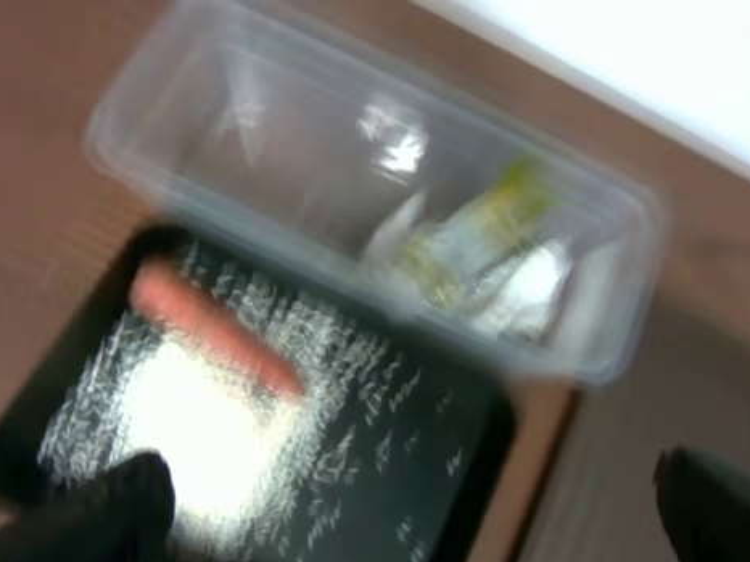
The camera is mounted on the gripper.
What side-to-side motion aligns the claw with the sausage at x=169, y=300, in inches? Return JSON. Positive means left. -> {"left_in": 5.9}
How far does the hand need to go straight ahead to be even with the sausage, in inches? Return JSON. -> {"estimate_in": 8.6}
